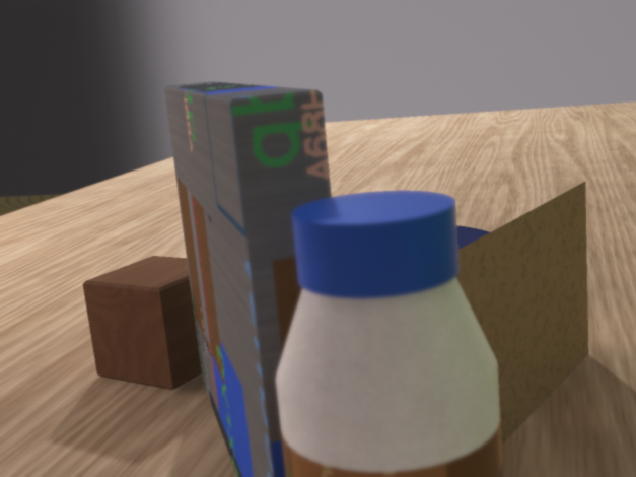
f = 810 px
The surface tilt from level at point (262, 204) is 90°.
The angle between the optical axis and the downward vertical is 77°.
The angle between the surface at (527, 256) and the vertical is 0°.
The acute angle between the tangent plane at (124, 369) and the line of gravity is 0°.
